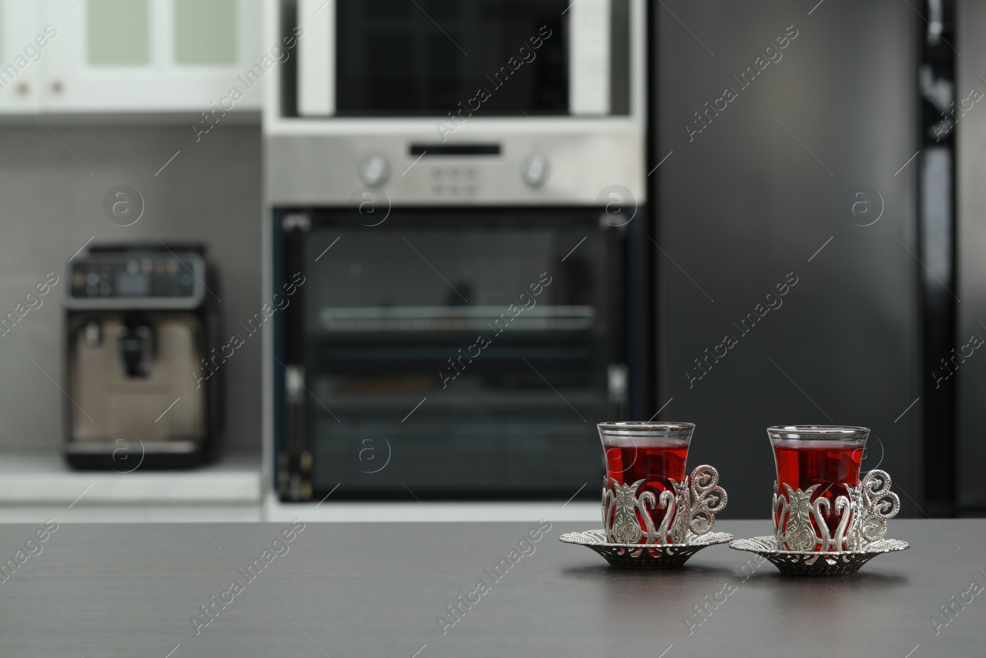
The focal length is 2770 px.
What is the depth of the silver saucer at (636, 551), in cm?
245.6
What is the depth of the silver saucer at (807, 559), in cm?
239.6
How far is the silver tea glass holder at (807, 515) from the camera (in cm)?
242.7
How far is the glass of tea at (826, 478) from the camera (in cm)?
245.0
